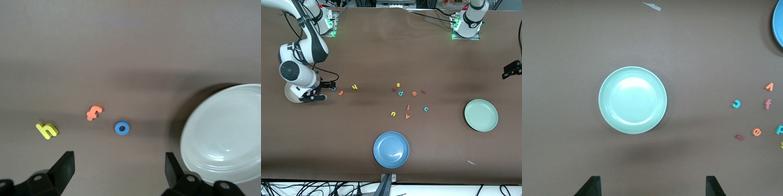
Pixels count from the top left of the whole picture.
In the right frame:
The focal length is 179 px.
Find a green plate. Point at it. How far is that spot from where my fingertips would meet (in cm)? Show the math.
Where the fingertips would meet: at (653, 179), depth ~ 16.4 cm
Green plate: at (633, 100), depth ~ 53.8 cm
Forward = object depth - fingertip depth = 53.8 - 16.4 = 37.4 cm
Right of the fingertips ~ -8.5 cm
Down from the fingertips ~ -9.9 cm
Straight-line distance = sqrt(forward**2 + right**2 + down**2) = sqrt(37.4**2 + (-8.5)**2 + (-9.9)**2) = 39.6 cm
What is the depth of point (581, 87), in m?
0.527
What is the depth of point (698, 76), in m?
0.551
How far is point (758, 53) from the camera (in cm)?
55.7
